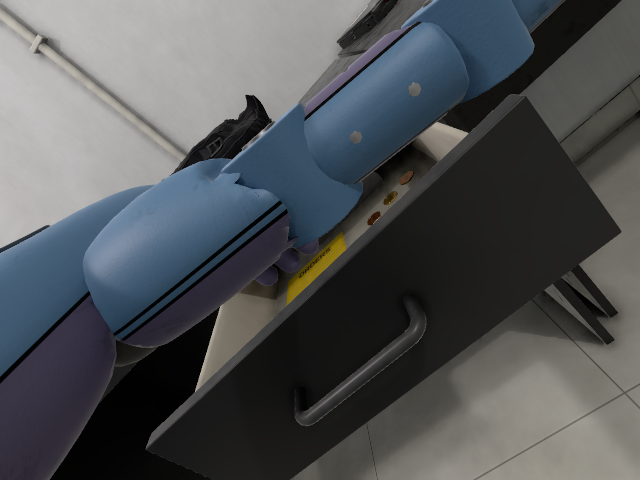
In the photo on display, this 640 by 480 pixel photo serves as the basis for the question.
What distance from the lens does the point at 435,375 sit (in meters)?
1.010

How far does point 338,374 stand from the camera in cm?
28.0

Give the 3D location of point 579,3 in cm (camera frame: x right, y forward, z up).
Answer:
(63.6, 87.3, 57.9)

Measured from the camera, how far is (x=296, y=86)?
0.976 meters

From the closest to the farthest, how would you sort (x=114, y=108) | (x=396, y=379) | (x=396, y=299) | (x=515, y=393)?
(x=396, y=299) < (x=396, y=379) < (x=515, y=393) < (x=114, y=108)

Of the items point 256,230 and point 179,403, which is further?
point 179,403

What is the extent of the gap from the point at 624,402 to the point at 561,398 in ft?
0.346

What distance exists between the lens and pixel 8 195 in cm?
106.4

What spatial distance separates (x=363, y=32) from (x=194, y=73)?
0.487 m

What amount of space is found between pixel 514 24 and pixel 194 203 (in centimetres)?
6.2

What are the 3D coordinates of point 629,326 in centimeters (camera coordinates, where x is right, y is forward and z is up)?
(63.3, 72.9, -17.7)

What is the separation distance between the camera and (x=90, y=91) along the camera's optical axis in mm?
952

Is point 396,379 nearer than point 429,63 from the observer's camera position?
No

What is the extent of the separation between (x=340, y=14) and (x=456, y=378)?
3.270 ft

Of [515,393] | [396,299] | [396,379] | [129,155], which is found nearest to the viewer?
[396,299]

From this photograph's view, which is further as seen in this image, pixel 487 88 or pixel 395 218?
pixel 395 218

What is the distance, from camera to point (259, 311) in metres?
0.526

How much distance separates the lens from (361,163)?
6.5 cm

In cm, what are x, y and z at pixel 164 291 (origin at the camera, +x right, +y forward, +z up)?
(-3.0, 6.9, -1.0)

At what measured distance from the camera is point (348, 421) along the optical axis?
1.000 ft

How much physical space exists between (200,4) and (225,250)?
1.040 m

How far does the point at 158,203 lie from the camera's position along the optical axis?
0.068 metres

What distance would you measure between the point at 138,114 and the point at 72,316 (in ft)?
3.566
